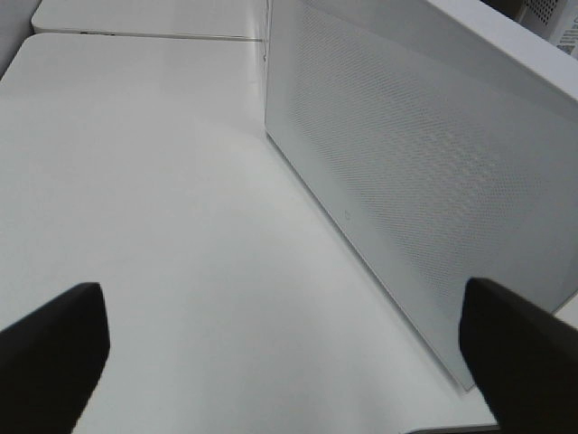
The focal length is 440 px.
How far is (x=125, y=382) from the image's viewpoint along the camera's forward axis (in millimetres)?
341

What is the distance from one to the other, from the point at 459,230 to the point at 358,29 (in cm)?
15.9

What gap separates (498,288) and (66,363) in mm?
102

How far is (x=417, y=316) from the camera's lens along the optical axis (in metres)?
0.383

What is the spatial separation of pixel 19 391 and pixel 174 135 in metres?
0.471

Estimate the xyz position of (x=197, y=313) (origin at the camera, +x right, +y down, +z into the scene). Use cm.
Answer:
(-7.7, 9.9, 38.3)

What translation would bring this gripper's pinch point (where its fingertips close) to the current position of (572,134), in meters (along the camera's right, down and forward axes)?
(0.134, -0.061, 0.090)

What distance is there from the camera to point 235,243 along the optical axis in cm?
43.4

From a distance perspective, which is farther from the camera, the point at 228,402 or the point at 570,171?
the point at 228,402

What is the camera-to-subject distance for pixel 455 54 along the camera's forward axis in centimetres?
25.6

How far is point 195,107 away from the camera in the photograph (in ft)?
1.872

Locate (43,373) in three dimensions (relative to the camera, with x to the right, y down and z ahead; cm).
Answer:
(-4.9, 3.6, 9.1)

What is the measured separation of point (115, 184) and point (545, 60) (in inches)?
15.85

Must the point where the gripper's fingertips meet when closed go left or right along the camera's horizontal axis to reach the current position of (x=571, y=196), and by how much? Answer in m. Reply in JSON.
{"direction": "right", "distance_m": 0.140}

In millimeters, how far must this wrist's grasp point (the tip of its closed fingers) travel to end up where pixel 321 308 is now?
284

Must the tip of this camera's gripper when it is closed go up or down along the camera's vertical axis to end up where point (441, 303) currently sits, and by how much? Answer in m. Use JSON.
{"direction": "down", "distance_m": 0.049}

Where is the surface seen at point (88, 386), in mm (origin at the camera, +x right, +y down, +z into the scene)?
(-49, 46, 110)

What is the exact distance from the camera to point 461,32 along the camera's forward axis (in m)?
0.248

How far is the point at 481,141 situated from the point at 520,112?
0.031 meters

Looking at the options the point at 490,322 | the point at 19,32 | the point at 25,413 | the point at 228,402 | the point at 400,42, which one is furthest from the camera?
the point at 19,32

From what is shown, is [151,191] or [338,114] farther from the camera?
[151,191]

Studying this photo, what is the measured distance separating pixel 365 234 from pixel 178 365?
0.638ft

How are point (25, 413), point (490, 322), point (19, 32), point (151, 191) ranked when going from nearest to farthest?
point (25, 413)
point (490, 322)
point (151, 191)
point (19, 32)

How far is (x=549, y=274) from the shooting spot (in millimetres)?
247

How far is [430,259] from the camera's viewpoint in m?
0.336

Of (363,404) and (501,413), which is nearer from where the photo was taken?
(501,413)

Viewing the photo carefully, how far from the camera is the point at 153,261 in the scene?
414 millimetres
